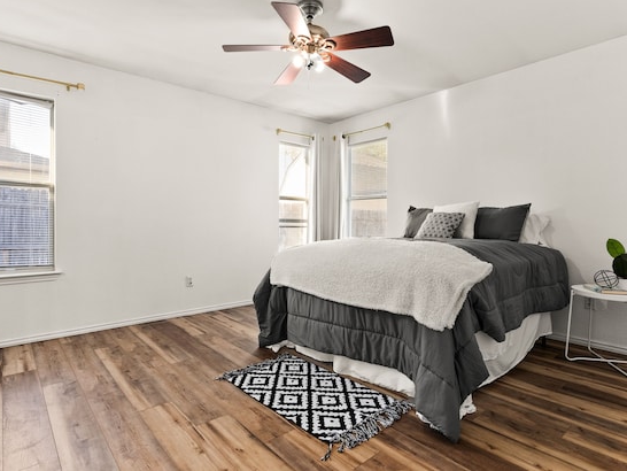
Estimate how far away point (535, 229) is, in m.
3.318
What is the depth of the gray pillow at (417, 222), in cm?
382.0
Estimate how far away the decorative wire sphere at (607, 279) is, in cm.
290.0
